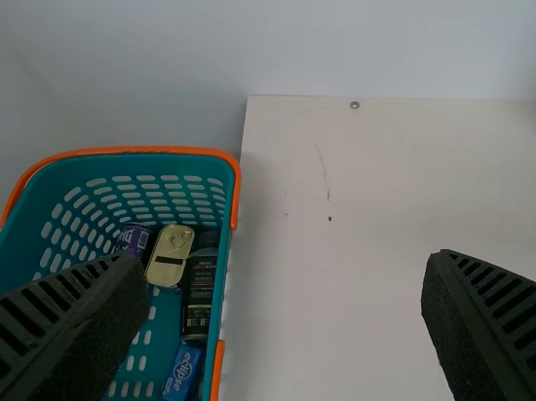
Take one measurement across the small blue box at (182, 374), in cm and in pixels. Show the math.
Real size ~ 3.8 cm
Opposite edges: (170, 369), (194, 379)
Apparent size = sqrt((194 - 170)**2 + (379 - 369)**2) = 26 px
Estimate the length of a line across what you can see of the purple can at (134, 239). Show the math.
Real size ~ 4.6 cm
Opposite edges: (119, 234), (147, 245)
Apparent size = sqrt((147 - 119)**2 + (245 - 234)**2) = 30 px
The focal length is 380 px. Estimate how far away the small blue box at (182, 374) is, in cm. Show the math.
Depth = focal length * real size / apparent size = 380 * 3.8 / 26 = 55.5 cm
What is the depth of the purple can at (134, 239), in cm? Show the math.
Depth = focal length * real size / apparent size = 380 * 4.6 / 30 = 58.3 cm
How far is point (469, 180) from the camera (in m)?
0.537
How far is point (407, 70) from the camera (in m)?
0.564
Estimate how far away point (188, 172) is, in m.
0.531
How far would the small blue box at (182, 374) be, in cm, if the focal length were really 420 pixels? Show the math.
Depth = focal length * real size / apparent size = 420 * 3.8 / 26 = 61.4 cm
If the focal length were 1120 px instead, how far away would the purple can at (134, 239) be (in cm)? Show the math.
Depth = focal length * real size / apparent size = 1120 * 4.6 / 30 = 171.7 cm
